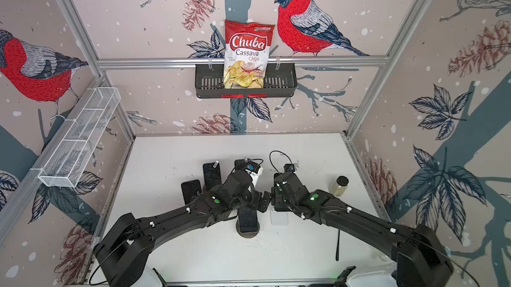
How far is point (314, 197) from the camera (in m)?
0.609
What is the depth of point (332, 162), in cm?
111.9
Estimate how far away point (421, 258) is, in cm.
41.6
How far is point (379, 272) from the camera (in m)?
0.546
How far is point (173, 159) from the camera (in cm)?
113.4
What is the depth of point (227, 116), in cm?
120.1
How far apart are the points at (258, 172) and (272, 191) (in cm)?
10.9
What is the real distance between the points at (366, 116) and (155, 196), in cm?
108.5
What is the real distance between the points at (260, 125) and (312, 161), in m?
0.328
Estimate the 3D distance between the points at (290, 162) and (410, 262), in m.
0.413
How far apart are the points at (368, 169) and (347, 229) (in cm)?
60.6
